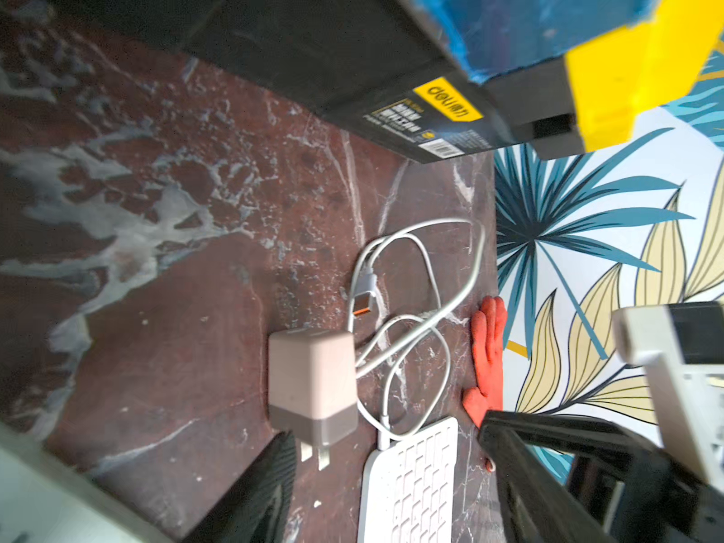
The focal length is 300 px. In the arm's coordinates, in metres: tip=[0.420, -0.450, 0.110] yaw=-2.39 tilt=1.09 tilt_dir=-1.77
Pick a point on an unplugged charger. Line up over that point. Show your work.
Unplugged charger: pixel (311, 380)
Going straight down, the gripper lands at: (238, 393)
Error right in the image ≈ 0.012 m
Error up in the image ≈ 0.008 m
Image right, in the arm's axes = (cos(yaw), sin(yaw)) = (cos(-2.39), sin(-2.39)) = (-0.731, -0.683)
Image up, in the arm's axes = (-sin(yaw), cos(yaw)) = (0.683, -0.731)
Move = error right × image right + error up × image up = 0.012 × (-0.731, -0.683) + 0.008 × (0.683, -0.731) = (-0.003, -0.014) m
Target = tip + move = (0.420, -0.450) + (-0.003, -0.014) = (0.417, -0.464) m
Length of the move = √((-0.003)² + (-0.014)²) = 0.014 m
Lined up already (within 0.02 m)? 0.014 < 0.02, so yes
